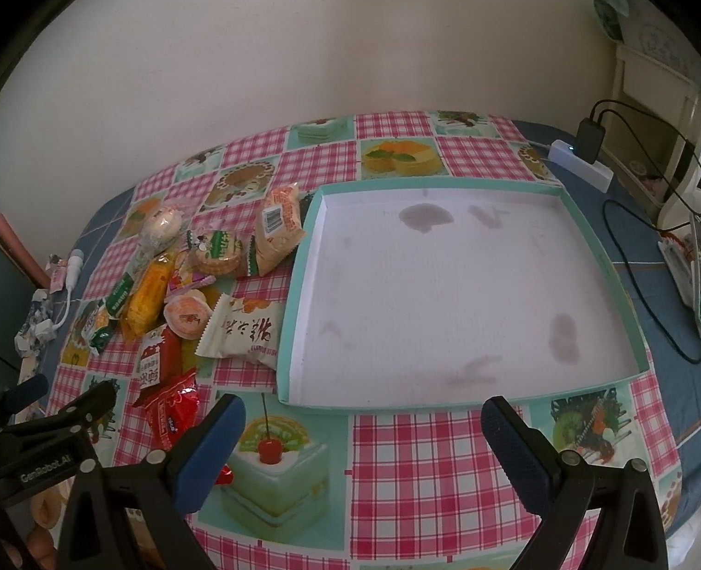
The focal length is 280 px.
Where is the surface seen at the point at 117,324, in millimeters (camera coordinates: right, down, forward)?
(-305, 41, 276)

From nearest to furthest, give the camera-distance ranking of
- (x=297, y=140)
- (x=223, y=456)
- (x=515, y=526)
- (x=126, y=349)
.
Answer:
(x=223, y=456) < (x=515, y=526) < (x=126, y=349) < (x=297, y=140)

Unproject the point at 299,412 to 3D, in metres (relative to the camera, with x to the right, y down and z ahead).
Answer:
(-0.038, 0.091, 0.189)

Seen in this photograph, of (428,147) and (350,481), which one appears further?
(428,147)

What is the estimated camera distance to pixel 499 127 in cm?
39.9

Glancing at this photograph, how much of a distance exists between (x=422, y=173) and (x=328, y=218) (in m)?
0.140

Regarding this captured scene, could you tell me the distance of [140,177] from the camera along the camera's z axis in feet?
1.840

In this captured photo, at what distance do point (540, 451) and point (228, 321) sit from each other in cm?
23.5

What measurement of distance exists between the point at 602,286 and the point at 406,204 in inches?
9.04

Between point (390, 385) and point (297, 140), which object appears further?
point (297, 140)

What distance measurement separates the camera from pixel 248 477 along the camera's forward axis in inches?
6.27

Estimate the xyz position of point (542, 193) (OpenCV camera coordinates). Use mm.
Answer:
(231, -119, 278)

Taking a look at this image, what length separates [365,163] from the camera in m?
0.373

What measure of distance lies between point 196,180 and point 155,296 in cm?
29.2

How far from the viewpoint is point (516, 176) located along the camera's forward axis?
1.046 feet

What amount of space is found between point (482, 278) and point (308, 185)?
0.246 m

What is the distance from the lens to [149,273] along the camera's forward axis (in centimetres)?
25.4

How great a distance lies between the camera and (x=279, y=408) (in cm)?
19.3

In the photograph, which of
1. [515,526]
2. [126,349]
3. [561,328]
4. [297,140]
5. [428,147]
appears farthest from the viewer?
[297,140]

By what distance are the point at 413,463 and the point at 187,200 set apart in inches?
19.33

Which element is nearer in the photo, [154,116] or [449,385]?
[449,385]

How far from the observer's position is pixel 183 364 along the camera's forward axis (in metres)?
0.228

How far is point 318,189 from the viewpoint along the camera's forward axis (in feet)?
0.968
